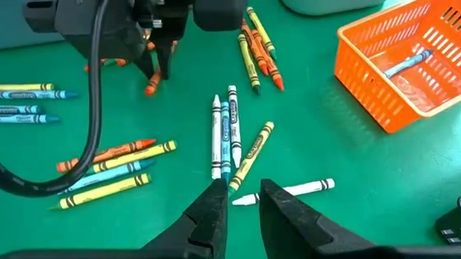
Q1. By how much, and which way, is the yellow-green crayon at (142, 179) off to the side of the gripper (m)?
A1. 0.08 m left.

Q2. where's the orange basket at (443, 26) from the tool tip, lateral vertical and depth
Measure in m.
A2. 0.24 m right / 0.08 m up / 0.23 m forward.

Q3. How far ahead of your fingertips is the blue crayon at (17, 94), counting only the way the gripper faces (m)?
A3. 0.19 m.

Q4. What planar move lines the claw up with the blue crayon at (17, 94), no forward motion (m)?
A4. 0.23 m left / 0.01 m up.

Q5. How far should the end effector advance along its axis to be level with the yellow-green crayon at (142, 179) (m)?
A5. 0.12 m.

